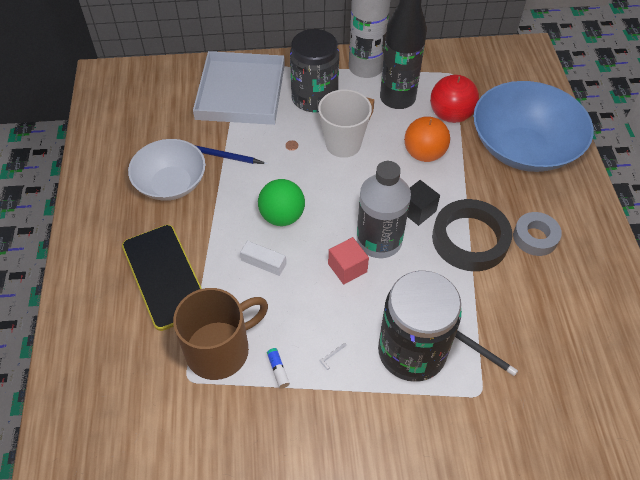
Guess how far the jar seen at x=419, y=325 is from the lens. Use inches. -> ~29.8 inches.
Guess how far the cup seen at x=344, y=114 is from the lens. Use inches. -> ~42.2 inches.
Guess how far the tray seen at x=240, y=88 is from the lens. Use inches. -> ~45.3 inches.
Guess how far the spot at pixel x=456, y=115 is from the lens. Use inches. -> ~42.1 inches.
